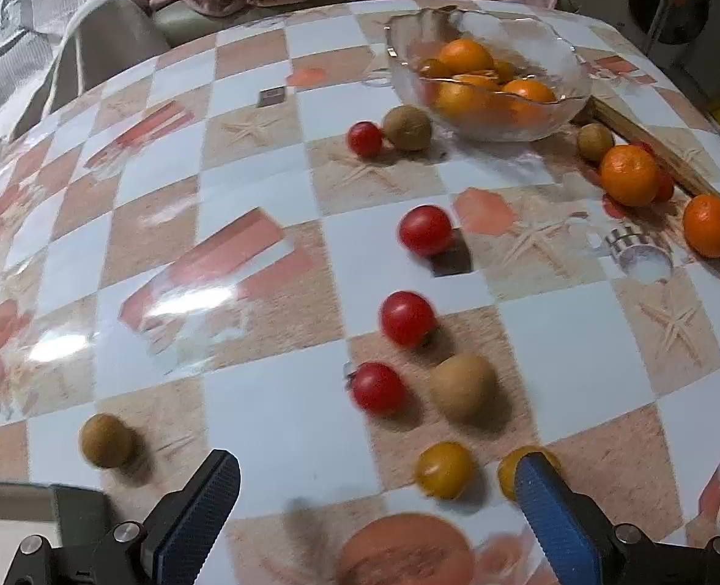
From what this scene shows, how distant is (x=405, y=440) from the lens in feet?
0.442

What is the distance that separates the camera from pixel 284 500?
5.00 inches

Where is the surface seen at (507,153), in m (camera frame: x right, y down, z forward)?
(0.085, -0.084, 0.201)

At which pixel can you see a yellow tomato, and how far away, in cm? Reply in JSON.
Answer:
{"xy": [444, 469], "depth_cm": 11.3}

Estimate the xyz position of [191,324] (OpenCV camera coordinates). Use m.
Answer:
(-0.079, 0.013, 0.165)

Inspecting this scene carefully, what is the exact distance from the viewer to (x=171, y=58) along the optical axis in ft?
0.986

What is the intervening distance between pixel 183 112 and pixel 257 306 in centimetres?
19.7

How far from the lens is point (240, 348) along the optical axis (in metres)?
0.157

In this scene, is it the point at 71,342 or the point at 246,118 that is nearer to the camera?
the point at 71,342

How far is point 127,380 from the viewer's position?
15.5 cm

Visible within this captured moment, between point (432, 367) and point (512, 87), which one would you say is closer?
point (432, 367)

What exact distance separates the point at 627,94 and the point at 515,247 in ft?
0.782

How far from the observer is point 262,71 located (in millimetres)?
266

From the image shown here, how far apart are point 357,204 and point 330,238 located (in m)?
0.024

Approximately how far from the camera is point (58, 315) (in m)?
0.177

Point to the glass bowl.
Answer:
(560, 98)

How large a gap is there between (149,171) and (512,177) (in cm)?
22.9

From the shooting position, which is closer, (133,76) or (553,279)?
(553,279)

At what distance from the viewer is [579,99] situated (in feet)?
0.514
